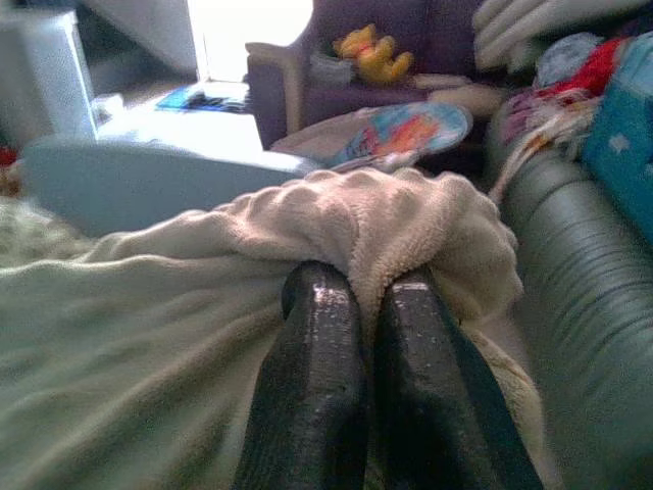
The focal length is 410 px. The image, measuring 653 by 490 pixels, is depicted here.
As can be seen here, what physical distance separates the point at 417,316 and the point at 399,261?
0.01 metres

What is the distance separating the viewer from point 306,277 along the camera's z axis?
7.9 centimetres

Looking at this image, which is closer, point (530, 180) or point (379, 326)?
point (379, 326)

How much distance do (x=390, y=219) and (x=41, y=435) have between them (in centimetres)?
9.1

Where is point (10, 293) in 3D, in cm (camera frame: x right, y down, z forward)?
(-9.5, 1.6, 12.4)

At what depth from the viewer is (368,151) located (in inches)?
57.81

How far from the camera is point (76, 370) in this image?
10.6 cm

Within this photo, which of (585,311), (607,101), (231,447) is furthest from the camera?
(607,101)

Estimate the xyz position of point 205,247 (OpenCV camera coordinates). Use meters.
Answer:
(-0.036, 0.002, 0.121)

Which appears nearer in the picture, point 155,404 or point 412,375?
point 412,375

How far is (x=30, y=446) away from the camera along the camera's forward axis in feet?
0.31

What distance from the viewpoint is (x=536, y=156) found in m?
1.02

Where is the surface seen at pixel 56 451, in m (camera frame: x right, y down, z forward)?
(-0.057, 0.044, 0.087)

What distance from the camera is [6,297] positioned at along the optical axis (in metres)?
0.12

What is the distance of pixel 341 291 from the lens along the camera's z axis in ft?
0.24

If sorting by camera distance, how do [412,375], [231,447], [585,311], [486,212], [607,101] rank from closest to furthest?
[412,375], [231,447], [486,212], [585,311], [607,101]

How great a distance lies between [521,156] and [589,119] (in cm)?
16.1

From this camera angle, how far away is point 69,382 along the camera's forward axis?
0.10m

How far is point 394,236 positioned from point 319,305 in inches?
0.96

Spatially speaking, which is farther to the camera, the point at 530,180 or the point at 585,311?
the point at 530,180

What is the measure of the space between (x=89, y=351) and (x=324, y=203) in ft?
0.25

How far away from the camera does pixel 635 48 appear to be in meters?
0.80

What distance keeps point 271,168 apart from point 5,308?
1.140 feet
